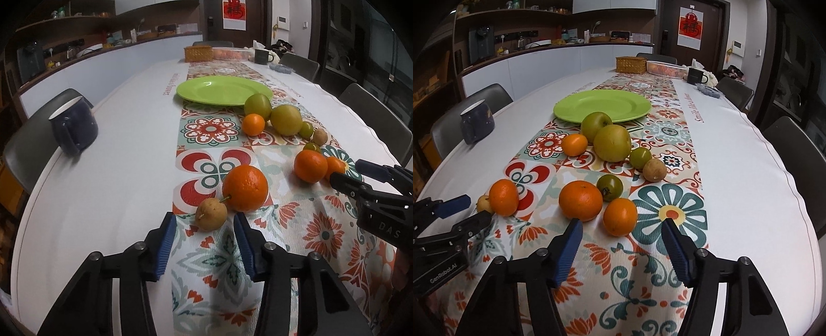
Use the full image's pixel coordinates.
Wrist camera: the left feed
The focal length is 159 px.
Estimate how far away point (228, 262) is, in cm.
11.5
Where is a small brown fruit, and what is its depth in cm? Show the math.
Location: (211, 214)
Edges: (195, 215), (228, 215)
Size in the image = 228 - 195 = 33 px
Physical size ~ 2.7 cm
Depth = focal length * physical size / size in the image = 159 * 2.7 / 33 = 13.0 cm
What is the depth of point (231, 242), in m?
0.127
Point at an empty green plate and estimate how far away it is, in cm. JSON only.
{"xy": [224, 89], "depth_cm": 35.3}
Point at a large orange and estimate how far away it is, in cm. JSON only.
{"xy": [245, 188], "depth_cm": 12.5}
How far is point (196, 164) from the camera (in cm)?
18.9
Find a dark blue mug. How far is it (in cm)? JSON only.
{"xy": [74, 124], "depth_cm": 18.8}
